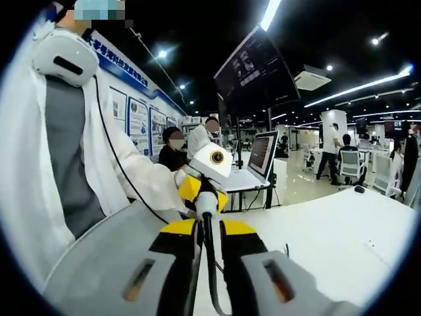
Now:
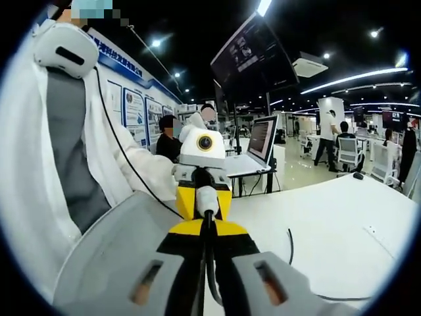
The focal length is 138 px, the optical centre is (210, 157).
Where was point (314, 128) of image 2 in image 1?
[317, 141]
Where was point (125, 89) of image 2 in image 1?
[130, 98]
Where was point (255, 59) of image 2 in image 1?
[257, 74]
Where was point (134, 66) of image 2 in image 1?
[140, 76]
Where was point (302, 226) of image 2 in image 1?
[300, 243]
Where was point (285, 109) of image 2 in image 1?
[289, 123]
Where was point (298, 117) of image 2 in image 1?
[302, 131]
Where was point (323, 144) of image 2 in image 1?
[326, 158]
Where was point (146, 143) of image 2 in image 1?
[148, 153]
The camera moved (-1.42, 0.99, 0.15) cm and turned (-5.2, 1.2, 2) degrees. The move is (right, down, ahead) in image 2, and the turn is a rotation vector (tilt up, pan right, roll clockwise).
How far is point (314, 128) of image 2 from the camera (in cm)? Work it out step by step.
Same point in image 1: (317, 141)
Lens distortion: too large to triangulate
Depth by eye ~ 432.0 cm
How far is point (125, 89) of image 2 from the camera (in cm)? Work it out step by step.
Same point in image 1: (130, 98)
Lens distortion: too large to triangulate
Depth by eye ~ 170.4 cm
